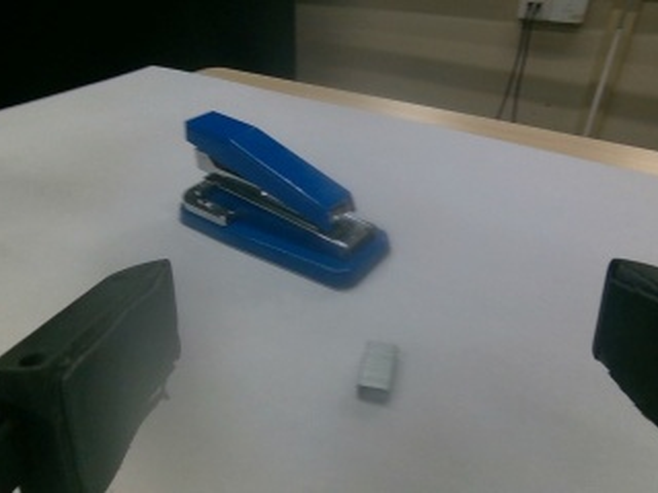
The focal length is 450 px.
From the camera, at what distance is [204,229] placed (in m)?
0.27

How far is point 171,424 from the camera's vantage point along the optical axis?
0.569 feet

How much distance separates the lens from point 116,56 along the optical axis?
889 mm

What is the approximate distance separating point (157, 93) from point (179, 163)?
19.1 cm

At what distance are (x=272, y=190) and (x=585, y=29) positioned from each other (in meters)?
1.30

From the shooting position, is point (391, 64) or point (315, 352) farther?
point (391, 64)

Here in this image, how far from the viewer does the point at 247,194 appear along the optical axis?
26.3 centimetres

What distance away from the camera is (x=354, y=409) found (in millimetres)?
174

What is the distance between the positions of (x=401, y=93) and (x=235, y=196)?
1349 mm

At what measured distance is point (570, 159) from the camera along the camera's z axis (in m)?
0.34

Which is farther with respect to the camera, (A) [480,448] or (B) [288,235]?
(B) [288,235]

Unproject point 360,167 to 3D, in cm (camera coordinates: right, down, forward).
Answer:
(2.5, -6.1, 34.1)

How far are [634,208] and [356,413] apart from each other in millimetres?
231

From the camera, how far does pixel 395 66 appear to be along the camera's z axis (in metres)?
1.46

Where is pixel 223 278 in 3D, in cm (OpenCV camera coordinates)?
(-5.6, 1.7, 24.2)

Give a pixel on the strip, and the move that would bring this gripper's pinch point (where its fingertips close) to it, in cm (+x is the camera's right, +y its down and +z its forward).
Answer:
[377,370], offset (0.7, 4.6, 7.4)

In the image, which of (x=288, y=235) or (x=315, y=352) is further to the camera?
(x=288, y=235)

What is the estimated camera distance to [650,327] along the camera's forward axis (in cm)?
7.3
